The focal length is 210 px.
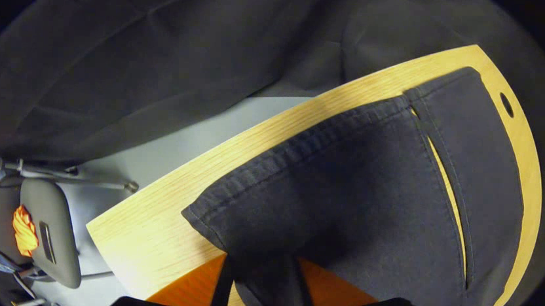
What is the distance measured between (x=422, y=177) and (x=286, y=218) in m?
0.119

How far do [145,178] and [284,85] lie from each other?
39.54 inches

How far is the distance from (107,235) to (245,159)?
142mm

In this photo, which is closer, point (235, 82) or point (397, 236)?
point (397, 236)

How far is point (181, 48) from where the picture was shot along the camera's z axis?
1.637 feet

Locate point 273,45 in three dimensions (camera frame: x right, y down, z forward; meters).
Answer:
(0.008, -0.397, 0.596)

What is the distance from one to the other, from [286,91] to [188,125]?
52.9cm

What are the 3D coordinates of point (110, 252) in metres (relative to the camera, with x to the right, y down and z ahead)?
(-0.141, 0.095, 0.121)

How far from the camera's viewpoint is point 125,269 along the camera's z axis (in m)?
0.120

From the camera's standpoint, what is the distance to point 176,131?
3.489ft

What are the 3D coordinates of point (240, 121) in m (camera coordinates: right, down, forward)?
(-0.151, -0.175, 0.989)

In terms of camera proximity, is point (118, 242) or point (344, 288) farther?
point (118, 242)

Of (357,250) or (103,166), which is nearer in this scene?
(357,250)

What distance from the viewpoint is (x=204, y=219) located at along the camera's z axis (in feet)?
0.426

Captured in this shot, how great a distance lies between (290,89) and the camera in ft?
3.034

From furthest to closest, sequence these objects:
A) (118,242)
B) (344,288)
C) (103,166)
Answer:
(103,166), (118,242), (344,288)

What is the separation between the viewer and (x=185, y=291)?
0.075 meters

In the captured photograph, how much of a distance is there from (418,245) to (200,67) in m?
0.728

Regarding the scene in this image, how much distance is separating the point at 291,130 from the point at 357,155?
5.2 cm

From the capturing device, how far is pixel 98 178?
1109 mm

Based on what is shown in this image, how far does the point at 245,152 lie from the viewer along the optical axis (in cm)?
14.0

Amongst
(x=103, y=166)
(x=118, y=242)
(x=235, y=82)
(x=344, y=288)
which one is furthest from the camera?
(x=103, y=166)

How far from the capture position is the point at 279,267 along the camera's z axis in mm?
124
